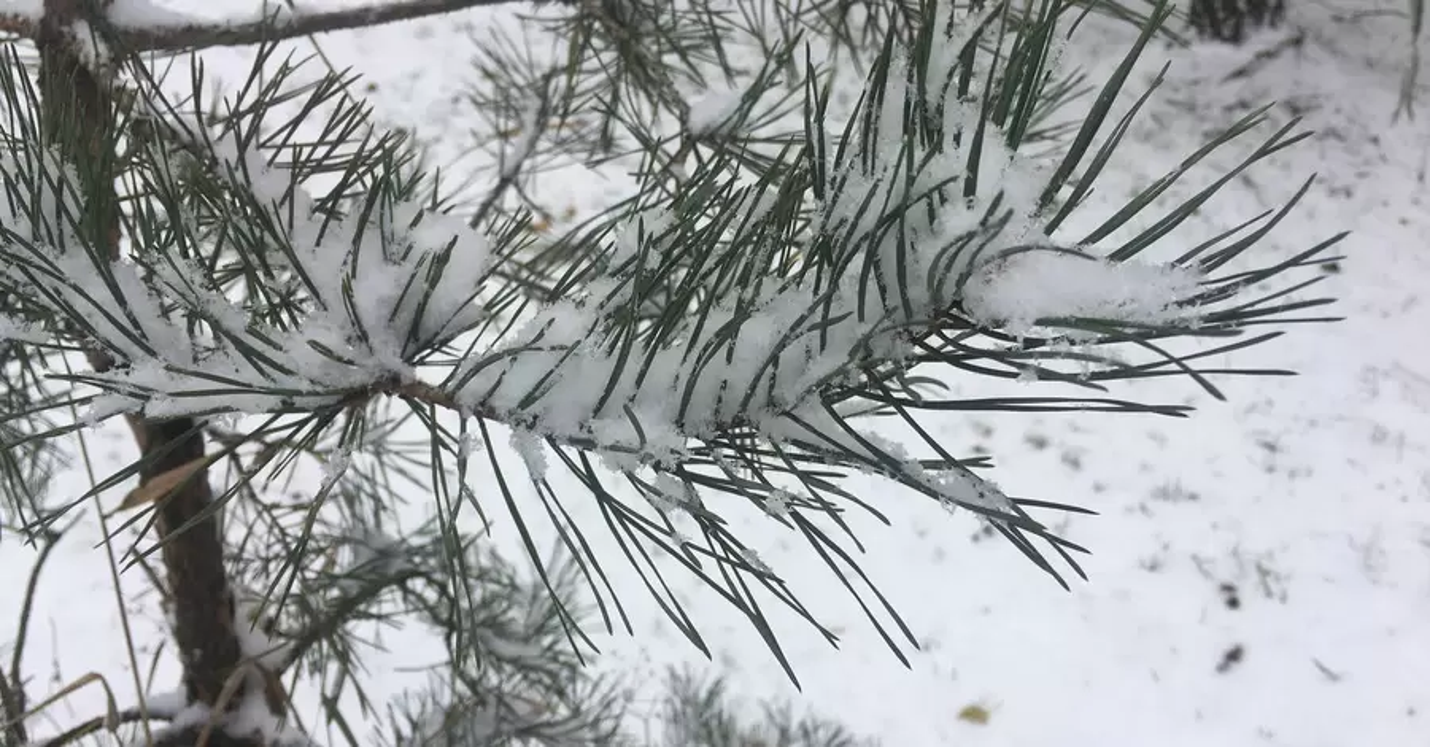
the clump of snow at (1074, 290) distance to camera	0.214 m
